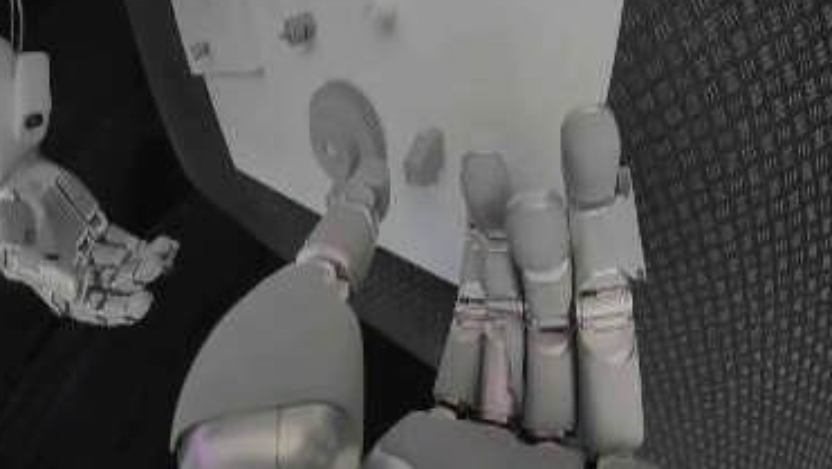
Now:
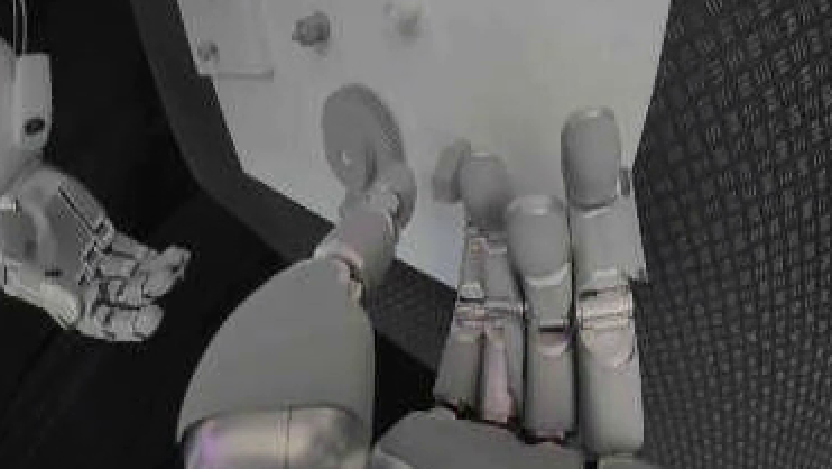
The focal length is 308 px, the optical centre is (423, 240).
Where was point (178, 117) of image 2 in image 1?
[171, 114]
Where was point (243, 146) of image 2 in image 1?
[234, 141]
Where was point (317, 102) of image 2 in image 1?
[304, 97]
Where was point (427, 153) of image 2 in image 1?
[405, 143]
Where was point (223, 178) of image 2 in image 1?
[214, 172]
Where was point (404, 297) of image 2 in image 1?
[389, 283]
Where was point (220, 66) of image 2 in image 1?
[213, 64]
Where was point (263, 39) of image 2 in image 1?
[253, 37]
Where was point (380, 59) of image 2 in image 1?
[361, 56]
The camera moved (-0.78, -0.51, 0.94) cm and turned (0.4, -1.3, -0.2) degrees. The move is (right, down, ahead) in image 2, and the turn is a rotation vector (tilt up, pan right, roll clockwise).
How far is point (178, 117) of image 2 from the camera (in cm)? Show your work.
In image 1: (171, 114)
Lens distortion: too large to triangulate
Depth ≈ 43.7 cm
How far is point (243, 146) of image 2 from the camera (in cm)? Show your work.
In image 1: (234, 141)
Lens distortion: too large to triangulate
Depth ≈ 30.7 cm
